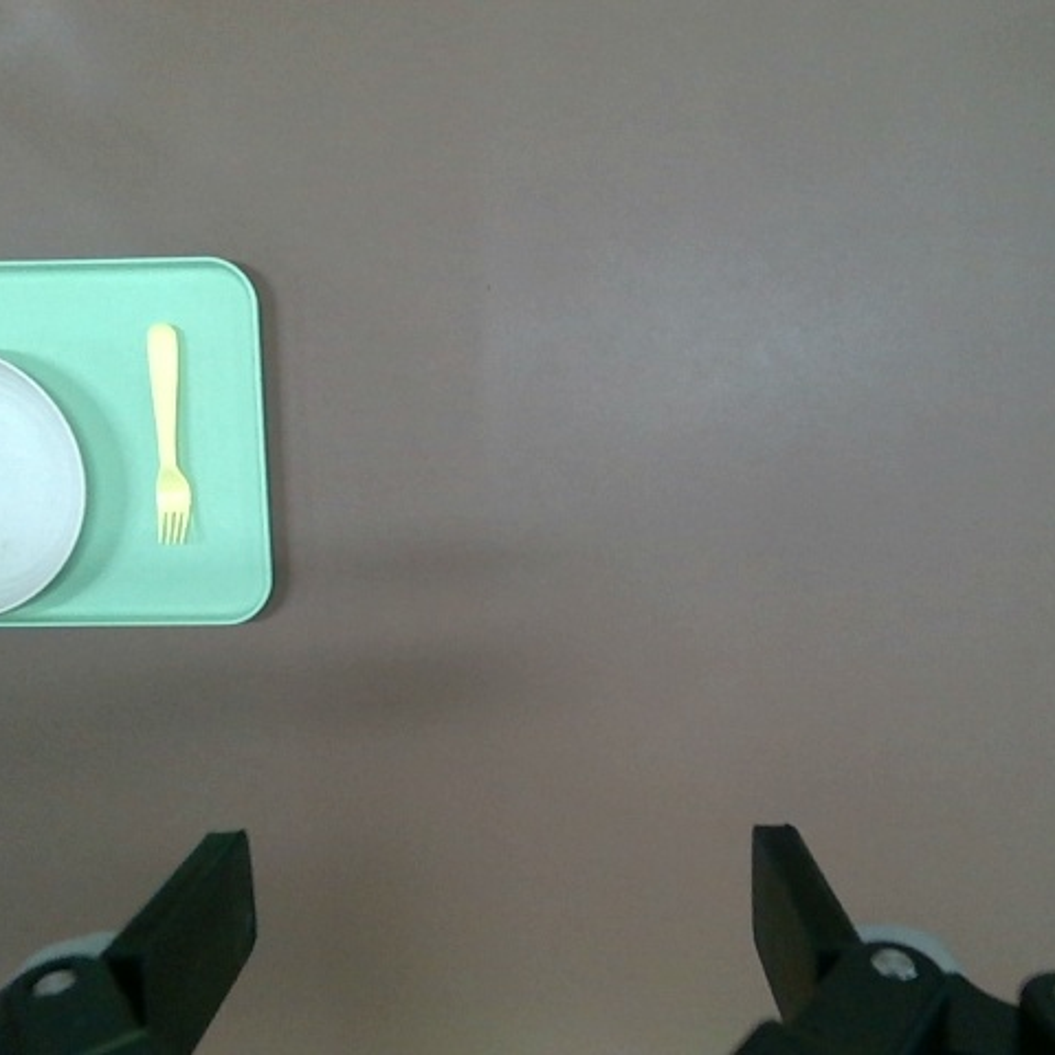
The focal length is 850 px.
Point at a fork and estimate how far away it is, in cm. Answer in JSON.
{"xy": [174, 493], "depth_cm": 62.4}
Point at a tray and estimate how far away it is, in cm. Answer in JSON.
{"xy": [67, 319], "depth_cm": 61.3}
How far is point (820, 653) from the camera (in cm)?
63.1
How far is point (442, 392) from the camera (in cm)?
61.5
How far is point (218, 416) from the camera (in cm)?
61.9
